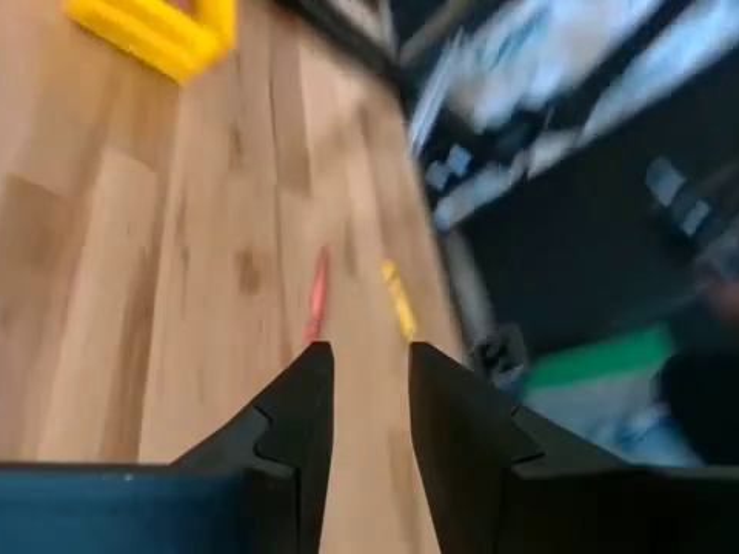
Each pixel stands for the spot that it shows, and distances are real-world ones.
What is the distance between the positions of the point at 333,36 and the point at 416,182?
21.7cm

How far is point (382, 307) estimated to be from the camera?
0.455 metres

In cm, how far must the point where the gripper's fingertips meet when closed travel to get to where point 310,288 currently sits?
28.6

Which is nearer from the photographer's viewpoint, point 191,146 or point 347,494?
point 347,494

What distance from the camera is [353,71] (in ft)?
2.202

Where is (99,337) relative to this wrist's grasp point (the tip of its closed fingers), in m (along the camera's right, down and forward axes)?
(-0.140, 0.011, 0.135)

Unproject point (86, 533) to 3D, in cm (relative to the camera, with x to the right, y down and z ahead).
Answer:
(-2.0, 1.8, 3.3)

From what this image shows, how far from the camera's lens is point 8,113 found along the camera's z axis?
0.263 meters

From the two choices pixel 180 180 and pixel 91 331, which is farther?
pixel 180 180

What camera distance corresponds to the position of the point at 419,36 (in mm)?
723

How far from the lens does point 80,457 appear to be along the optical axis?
213 millimetres

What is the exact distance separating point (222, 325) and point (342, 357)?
107 mm

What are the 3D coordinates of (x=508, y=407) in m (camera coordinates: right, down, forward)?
(0.020, 0.019, 0.075)

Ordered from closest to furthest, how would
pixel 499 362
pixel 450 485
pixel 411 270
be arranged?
pixel 450 485, pixel 499 362, pixel 411 270

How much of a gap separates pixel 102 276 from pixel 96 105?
12.8cm

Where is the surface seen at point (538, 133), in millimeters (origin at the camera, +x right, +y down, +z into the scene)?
(272, -234, 833)

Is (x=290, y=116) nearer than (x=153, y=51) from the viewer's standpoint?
No

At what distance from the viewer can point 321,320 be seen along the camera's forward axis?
383mm

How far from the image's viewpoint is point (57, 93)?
0.967 feet

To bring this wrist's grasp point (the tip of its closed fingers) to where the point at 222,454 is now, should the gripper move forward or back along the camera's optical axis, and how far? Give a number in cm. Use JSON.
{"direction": "back", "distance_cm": 5.2}

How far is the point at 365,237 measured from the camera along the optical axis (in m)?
0.492

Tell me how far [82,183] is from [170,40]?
136 mm

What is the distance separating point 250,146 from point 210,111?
0.043 metres

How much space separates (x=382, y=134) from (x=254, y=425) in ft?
2.000

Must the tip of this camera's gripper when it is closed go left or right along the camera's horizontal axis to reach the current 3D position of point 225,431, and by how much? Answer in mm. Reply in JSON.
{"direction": "left", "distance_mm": 20}

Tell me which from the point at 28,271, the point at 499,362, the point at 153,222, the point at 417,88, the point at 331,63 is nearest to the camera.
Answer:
the point at 28,271

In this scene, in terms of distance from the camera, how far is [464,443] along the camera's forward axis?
7.2 centimetres
